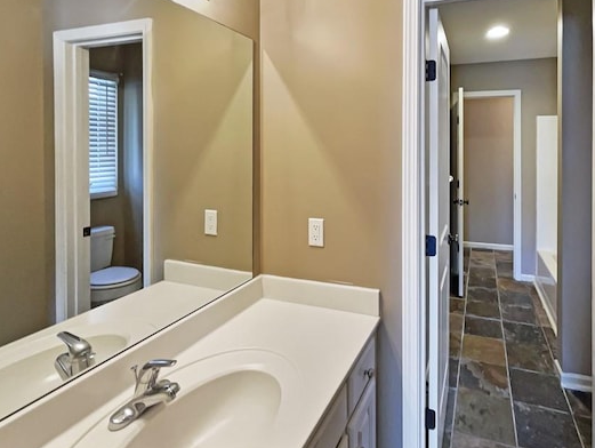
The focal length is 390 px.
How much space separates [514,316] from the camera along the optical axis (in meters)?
3.69

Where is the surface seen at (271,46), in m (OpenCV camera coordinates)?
(-0.11, -0.77, 1.70)

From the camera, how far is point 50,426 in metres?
0.82

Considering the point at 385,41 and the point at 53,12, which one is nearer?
the point at 53,12

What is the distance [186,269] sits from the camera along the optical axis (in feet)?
4.58

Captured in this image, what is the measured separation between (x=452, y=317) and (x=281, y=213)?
8.54 feet

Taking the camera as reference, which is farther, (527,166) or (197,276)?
(527,166)

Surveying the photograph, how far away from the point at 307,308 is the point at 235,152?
0.72 m

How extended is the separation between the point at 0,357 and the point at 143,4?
0.98 m

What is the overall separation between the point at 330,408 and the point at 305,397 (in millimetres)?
74

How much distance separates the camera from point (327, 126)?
162cm

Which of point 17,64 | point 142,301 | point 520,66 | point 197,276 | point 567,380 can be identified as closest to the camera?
point 17,64

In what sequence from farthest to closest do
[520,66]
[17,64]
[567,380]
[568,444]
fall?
[520,66]
[567,380]
[568,444]
[17,64]

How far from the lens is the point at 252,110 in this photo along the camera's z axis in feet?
5.59

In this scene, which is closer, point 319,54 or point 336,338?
point 336,338

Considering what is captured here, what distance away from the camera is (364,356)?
137 centimetres

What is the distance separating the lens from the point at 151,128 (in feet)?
4.05

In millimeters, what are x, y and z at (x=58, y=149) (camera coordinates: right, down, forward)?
(-553, -173, 901)

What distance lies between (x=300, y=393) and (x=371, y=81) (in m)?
1.15

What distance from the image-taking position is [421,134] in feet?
4.92

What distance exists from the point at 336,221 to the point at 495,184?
5.31m

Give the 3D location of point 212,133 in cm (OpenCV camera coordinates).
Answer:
(-33, -36, 154)

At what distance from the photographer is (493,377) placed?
2.65 metres
